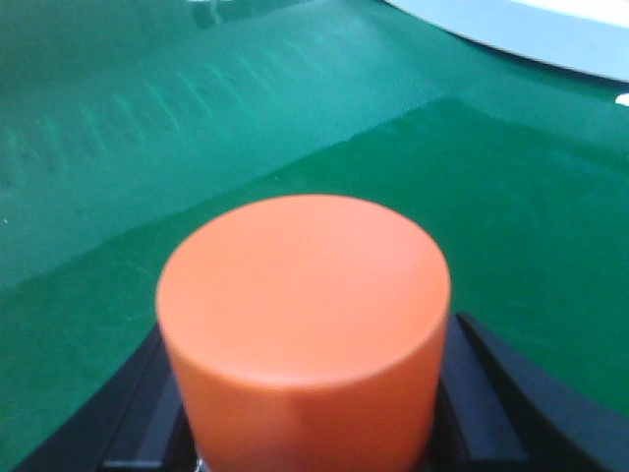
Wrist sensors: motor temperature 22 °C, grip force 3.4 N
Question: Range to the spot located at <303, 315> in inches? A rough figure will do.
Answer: The depth is 3 in.

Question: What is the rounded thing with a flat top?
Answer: It is a smooth orange cylinder-like object, but its exact identity isn't clear.

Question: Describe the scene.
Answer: A blurry orange cylinder-like object fills the lower middle of the view, with dark gripper parts on either side of it. Behind it is a green surface with lighter and darker areas, and the edge of a pale, curved object shows at the top right.

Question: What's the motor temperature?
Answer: The motor temperature is 22 °C.

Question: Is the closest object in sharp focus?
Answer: No, it's blurry.

